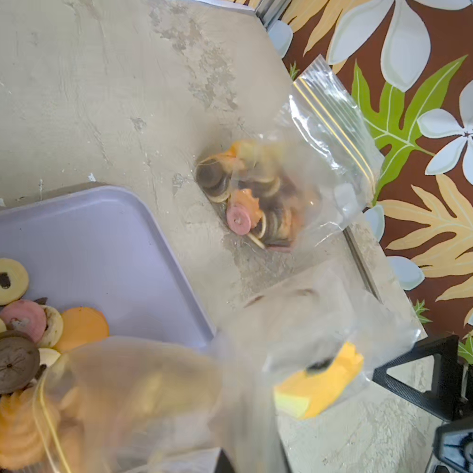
range to the ziploc bag located at (291, 183) (centimeters)	32.6
lens-to-lilac tray distance (centimeters)	26.4
the ziploc bag located at (291, 183) est. width (centimeters)	16.9
spatial distance the ziploc bag located at (291, 183) to the lilac tray located at (88, 242) (centimeters)	19.7
